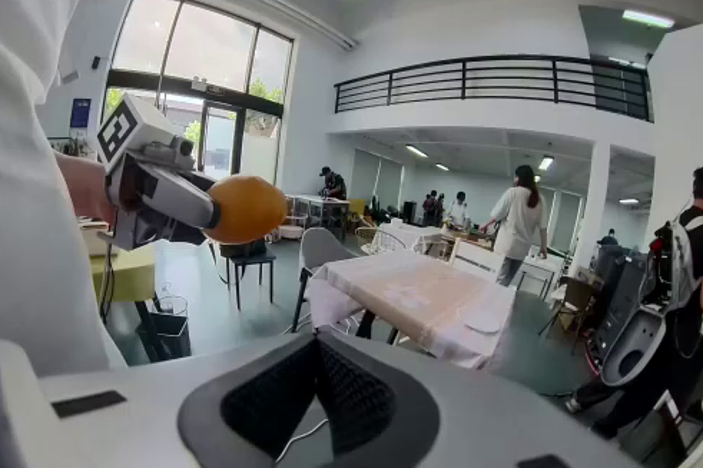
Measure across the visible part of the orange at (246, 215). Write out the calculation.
Physical size ≈ 6.3 cm
Edge pixels: (244, 244), (249, 177)
Size in pixels = √((249 − 244)² + (244 − 177)²) = 67 px
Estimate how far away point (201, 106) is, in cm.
369.9
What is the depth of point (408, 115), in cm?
382.1
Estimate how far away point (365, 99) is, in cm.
461.6
